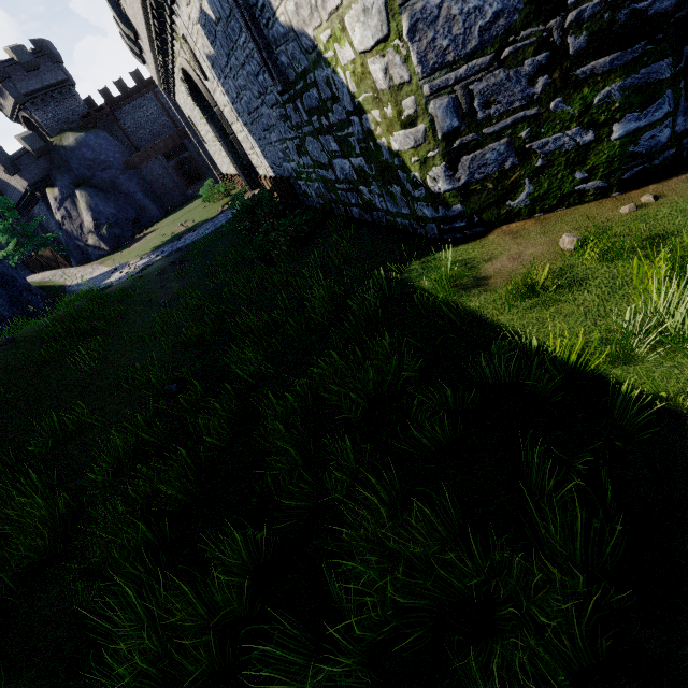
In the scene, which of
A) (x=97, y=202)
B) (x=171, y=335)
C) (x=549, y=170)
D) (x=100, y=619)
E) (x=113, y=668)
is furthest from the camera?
(x=97, y=202)

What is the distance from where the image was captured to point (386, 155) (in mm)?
6320

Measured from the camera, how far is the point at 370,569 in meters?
2.63

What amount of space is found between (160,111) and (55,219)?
671 inches

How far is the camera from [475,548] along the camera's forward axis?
267 centimetres

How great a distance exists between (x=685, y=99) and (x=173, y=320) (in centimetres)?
1038

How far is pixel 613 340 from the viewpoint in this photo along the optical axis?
3.34 m

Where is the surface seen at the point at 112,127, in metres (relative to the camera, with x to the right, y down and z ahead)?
(-26.14, -24.44, 38.81)

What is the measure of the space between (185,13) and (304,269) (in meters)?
10.7

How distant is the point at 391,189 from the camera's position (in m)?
6.92

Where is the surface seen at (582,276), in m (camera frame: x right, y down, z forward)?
(2.94, -0.83, 4.24)

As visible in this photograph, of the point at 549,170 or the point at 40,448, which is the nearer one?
the point at 549,170

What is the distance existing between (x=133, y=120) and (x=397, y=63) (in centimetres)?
4759

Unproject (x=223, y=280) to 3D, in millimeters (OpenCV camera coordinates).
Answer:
(-3810, -2015, 10836)

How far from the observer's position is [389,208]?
7.48 m

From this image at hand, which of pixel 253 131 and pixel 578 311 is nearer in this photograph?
pixel 578 311

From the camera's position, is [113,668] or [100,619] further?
[100,619]

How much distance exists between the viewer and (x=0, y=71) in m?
30.8

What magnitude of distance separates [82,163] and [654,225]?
45170 millimetres

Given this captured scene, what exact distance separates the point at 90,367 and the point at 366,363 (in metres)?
7.01

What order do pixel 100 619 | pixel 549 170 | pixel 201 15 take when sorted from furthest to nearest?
pixel 201 15 > pixel 549 170 > pixel 100 619

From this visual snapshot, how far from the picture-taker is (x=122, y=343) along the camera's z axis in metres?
8.70

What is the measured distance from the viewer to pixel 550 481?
109 inches
